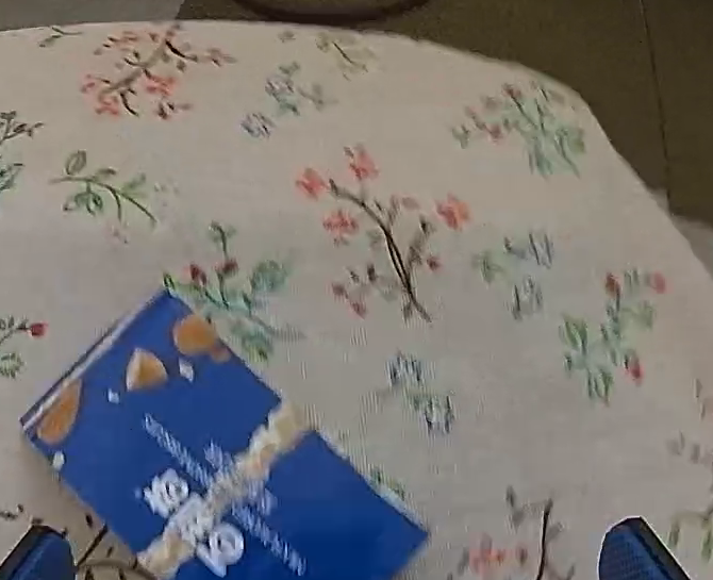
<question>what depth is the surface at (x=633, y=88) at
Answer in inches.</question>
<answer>About 23.8 inches.</answer>
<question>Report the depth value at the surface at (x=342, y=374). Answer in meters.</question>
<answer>About 0.187 meters.</answer>
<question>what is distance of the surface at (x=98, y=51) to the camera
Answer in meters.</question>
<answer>Around 0.233 meters.</answer>
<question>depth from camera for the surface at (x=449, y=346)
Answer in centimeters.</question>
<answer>Close to 19.2 centimeters.</answer>
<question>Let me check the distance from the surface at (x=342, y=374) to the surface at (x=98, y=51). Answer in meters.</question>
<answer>0.160 meters or so.</answer>
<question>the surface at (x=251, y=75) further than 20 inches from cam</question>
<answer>no</answer>
